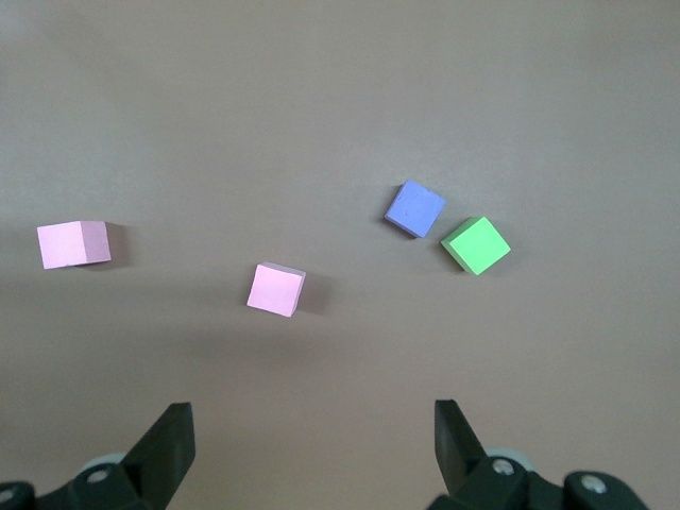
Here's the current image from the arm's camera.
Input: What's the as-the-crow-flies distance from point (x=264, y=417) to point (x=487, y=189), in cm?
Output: 48.3 cm.
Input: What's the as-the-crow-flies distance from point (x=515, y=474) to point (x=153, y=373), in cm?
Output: 64.5 cm.
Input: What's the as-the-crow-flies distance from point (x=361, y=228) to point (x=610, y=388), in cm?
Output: 44.8 cm.
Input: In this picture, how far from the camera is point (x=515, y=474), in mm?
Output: 100 mm.
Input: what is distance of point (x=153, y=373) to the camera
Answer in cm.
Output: 63.5 cm.
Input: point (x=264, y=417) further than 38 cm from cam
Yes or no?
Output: Yes.
